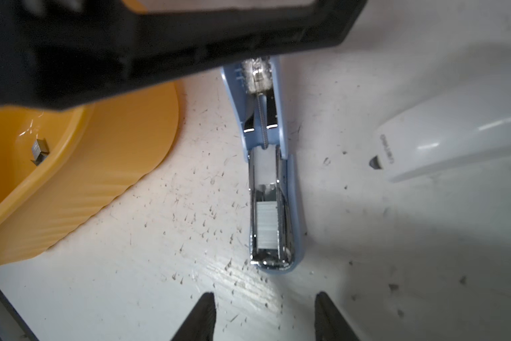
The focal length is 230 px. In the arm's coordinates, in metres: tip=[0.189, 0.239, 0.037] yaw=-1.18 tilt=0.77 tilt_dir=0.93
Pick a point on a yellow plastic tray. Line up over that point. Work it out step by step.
Yellow plastic tray: pixel (15, 205)
Going straight down, the gripper lands at: (284, 286)
Gap right in the picture ≈ -0.114 m
Gap up in the picture ≈ 0.039 m
Picture right, in the arm's axes = (cos(yaw), sin(yaw)) = (cos(-1.18), sin(-1.18)) = (0.381, -0.925)
Picture up, in the arm's axes = (-sin(yaw), cos(yaw)) = (0.925, 0.381)
Move = gap right × picture right + gap up × picture up = -0.114 × (0.381, -0.925) + 0.039 × (0.925, 0.381) = (-0.007, 0.120) m
Target = tip + move = (0.189, 0.239) + (-0.007, 0.120) = (0.182, 0.359) m
Length of the move = √((-0.007)² + 0.120²) = 0.120 m
Lined up already (within 0.02 m)? 0.120 ≥ 0.02, so no
